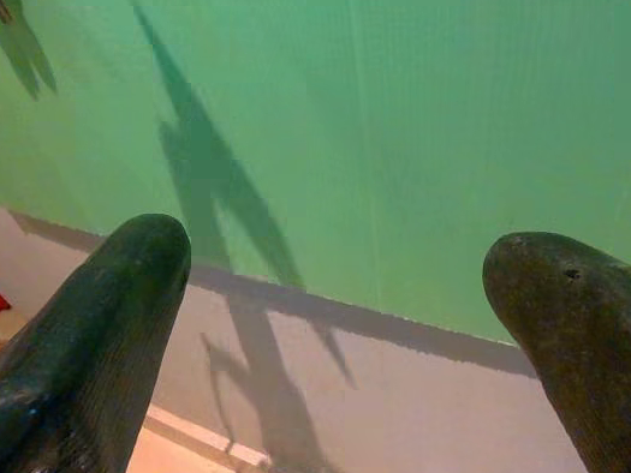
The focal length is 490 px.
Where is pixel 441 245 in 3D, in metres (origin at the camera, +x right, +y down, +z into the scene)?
(0.059, 0.004, 0.229)

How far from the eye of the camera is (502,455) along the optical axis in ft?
1.253

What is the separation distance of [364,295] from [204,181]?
11.5 centimetres

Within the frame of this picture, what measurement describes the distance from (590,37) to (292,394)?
429 millimetres

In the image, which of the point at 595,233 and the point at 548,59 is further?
the point at 595,233

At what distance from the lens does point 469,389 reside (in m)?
0.334

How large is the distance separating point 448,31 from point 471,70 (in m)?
0.016

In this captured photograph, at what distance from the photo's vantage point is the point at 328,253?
274mm

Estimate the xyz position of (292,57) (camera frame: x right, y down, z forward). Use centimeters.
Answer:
(-0.9, -7.4, 19.6)

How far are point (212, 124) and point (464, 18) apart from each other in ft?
0.444

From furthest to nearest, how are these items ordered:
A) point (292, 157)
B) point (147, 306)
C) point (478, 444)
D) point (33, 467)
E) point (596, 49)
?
1. point (478, 444)
2. point (292, 157)
3. point (596, 49)
4. point (147, 306)
5. point (33, 467)

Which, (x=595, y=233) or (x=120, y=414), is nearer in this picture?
(x=120, y=414)

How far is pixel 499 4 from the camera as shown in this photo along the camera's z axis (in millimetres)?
150

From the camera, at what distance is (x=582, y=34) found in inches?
5.74

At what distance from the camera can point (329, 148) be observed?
0.220m

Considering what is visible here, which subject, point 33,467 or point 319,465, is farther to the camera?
point 319,465

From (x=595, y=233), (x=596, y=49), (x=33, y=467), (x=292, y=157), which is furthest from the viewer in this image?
(x=292, y=157)

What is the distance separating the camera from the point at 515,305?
91 millimetres

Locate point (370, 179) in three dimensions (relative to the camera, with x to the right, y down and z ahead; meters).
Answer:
(0.025, -0.026, 0.221)

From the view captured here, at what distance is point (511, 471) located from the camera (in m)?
0.395

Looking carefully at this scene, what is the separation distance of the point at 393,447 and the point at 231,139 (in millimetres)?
360

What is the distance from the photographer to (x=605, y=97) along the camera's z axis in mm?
155

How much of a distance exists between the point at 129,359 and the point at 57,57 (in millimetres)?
254
